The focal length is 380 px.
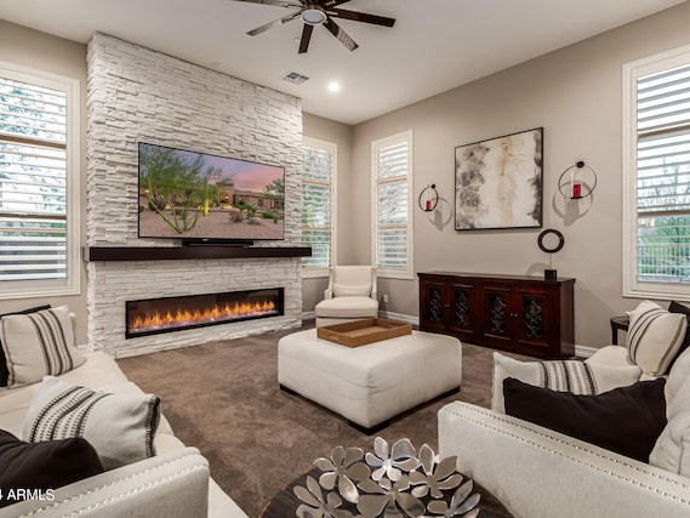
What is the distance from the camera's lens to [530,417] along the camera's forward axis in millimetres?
1006

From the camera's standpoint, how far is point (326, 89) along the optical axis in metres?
4.91

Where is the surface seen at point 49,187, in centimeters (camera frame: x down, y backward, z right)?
(-68, -372, -281)

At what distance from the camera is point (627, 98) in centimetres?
340

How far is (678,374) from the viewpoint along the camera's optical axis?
4.46 ft

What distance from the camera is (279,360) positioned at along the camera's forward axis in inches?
111

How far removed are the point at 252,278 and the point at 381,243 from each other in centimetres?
205

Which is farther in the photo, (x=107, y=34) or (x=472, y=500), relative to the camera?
(x=107, y=34)

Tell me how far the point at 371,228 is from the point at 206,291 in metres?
2.65

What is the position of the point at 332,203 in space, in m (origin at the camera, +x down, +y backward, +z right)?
(-0.88, -6.01, -0.18)

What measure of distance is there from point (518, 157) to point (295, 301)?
3.32 m

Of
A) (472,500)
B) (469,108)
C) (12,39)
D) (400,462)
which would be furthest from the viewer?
(469,108)

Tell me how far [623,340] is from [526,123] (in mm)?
2434

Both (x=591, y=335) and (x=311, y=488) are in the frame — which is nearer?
(x=311, y=488)

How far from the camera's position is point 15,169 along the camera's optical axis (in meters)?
3.56

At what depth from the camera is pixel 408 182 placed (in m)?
5.42

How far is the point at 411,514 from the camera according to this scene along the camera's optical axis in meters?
0.78

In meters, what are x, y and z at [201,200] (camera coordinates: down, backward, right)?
(-0.66, -4.38, -1.62)

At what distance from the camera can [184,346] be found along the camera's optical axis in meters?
4.27

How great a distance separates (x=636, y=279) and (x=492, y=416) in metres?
3.23

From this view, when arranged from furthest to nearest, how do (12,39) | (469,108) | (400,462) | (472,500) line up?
(469,108)
(12,39)
(400,462)
(472,500)

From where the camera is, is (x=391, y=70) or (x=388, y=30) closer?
(x=388, y=30)

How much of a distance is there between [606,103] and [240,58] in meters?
3.77
